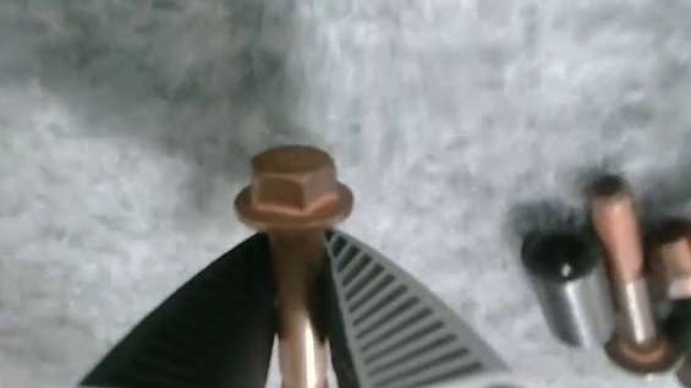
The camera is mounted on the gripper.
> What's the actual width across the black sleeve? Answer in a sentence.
The width of the black sleeve is 1.7 centimeters.
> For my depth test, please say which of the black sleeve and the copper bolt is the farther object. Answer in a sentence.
Of the black sleeve and the copper bolt, the one farther from the camera is the black sleeve.
